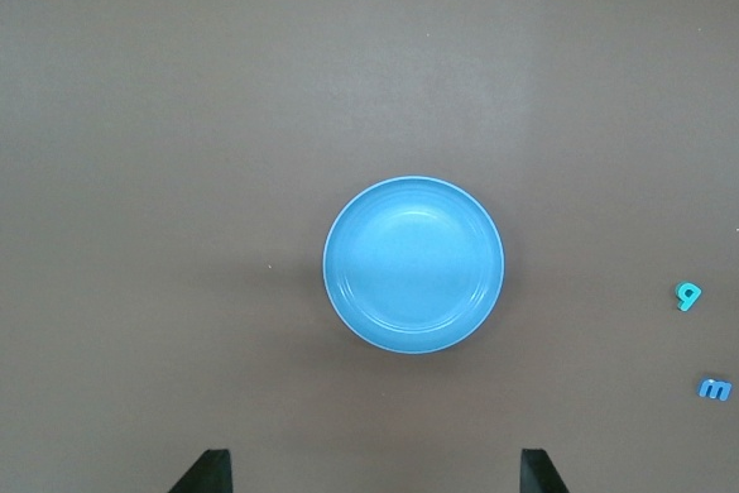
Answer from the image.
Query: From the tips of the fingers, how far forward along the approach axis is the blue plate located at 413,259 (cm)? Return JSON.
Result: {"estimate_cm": 39.4}
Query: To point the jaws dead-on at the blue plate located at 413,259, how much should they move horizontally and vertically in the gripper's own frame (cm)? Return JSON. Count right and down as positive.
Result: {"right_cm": 1.6, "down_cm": -4.5}
